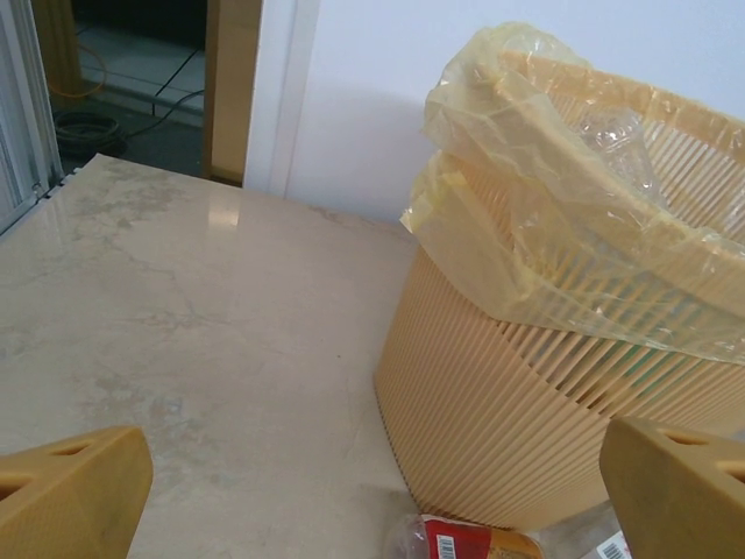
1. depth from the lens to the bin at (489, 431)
27.4 centimetres
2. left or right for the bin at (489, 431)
right
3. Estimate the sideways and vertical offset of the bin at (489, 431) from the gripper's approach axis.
right: 7.2 centimetres, then down: 13.3 centimetres
